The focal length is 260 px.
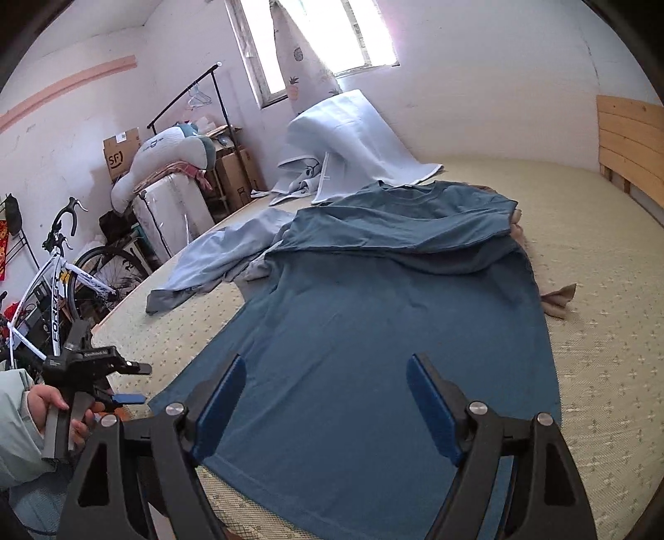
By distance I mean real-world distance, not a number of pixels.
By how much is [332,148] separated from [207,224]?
85.3 centimetres

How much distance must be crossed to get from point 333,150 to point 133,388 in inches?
44.96

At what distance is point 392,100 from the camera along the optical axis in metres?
1.040

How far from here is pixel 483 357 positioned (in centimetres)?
25.9

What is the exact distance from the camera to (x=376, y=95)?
3.457ft

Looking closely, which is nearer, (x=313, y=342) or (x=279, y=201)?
(x=313, y=342)

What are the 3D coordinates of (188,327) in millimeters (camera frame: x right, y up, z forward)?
(-300, -85, 488)

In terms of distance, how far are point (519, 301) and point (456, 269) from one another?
12.3 cm

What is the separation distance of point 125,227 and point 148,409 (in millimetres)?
1756

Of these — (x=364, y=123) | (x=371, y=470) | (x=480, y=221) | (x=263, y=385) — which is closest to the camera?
(x=371, y=470)

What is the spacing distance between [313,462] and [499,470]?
18.9 cm

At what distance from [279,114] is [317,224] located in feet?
4.258

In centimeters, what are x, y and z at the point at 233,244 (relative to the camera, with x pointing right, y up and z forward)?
(-26.8, 12.6, 68.8)

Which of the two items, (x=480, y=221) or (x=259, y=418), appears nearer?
(x=259, y=418)

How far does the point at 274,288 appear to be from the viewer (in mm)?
496

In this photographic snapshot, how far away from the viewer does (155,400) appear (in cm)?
33.0

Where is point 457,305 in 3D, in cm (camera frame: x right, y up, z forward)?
(19.0, -2.5, 33.6)

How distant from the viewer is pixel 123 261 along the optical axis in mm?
1327

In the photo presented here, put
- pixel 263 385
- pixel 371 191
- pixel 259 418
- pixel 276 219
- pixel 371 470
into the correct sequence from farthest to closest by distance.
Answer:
pixel 276 219
pixel 371 191
pixel 263 385
pixel 259 418
pixel 371 470

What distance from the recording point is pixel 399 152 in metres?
1.039

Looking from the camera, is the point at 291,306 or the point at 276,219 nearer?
the point at 291,306

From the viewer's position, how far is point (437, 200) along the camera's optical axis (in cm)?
53.7

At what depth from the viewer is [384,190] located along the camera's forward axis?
1.908 ft
